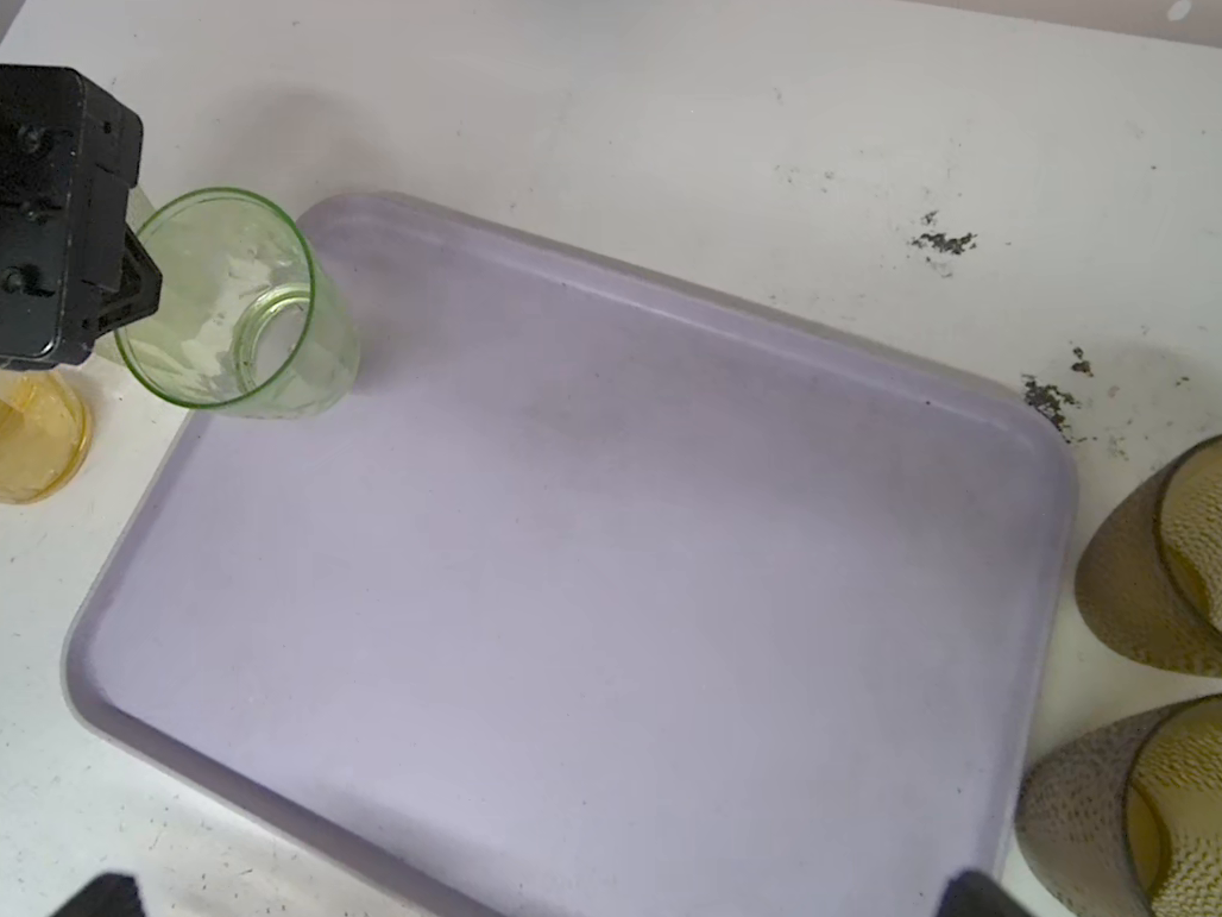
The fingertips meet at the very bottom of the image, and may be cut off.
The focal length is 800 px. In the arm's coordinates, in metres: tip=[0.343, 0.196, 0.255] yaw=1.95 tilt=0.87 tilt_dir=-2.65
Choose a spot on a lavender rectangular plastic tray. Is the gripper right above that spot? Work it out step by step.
Lavender rectangular plastic tray: pixel (594, 627)
Where the gripper would land: (614, 841)
Gap right in the image ≈ -0.005 m
Gap up in the image ≈ 0.079 m
Image right, in the arm's axes = (cos(yaw), sin(yaw)) = (cos(1.95), sin(1.95)) = (-0.370, 0.929)
Image up, in the arm's axes = (-sin(yaw), cos(yaw)) = (-0.929, -0.370)
Move = gap right × image right + gap up × image up = -0.005 × (-0.370, 0.929) + 0.079 × (-0.929, -0.370) = (-0.072, -0.034) m
Target = tip + move = (0.343, 0.196) + (-0.072, -0.034) = (0.271, 0.162) m
Distance to move = √((-0.072)² + (-0.034)²) = 0.080 m
Lined up (within 0.02 m)? 0.080 ≥ 0.02, so no
